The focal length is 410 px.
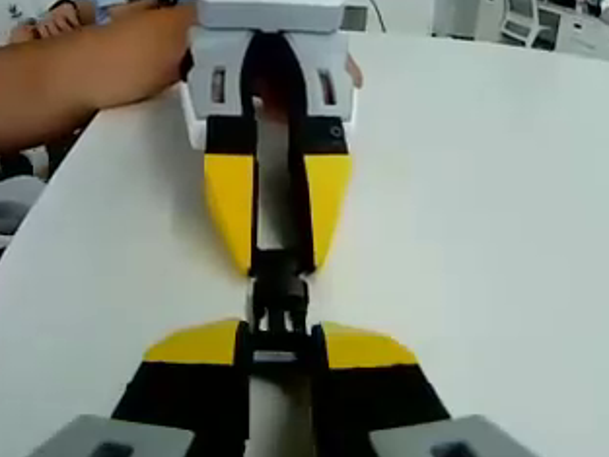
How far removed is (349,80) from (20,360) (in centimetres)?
19.3

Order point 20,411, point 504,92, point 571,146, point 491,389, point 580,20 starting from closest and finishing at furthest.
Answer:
point 20,411, point 491,389, point 571,146, point 504,92, point 580,20

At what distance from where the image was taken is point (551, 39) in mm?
2670

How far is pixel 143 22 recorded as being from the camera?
0.274 metres

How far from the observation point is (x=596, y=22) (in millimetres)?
2128

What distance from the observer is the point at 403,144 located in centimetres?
27.6

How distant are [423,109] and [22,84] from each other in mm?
344

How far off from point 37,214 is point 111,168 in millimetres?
59

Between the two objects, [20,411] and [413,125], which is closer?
[20,411]

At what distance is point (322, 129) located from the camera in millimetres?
186

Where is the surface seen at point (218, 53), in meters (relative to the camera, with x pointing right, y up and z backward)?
(-0.042, 0.086, -0.187)

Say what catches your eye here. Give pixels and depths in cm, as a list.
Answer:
- buckle [279, 302]: 14.9 cm

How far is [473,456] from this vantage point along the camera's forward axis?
0.059m

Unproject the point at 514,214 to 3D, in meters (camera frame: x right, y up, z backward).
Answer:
(0.119, 0.003, -0.212)

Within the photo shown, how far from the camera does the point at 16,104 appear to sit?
0.268 m

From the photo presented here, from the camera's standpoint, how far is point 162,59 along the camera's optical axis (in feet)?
0.921

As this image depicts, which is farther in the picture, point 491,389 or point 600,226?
point 600,226

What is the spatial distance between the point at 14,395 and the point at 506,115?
40.2 centimetres
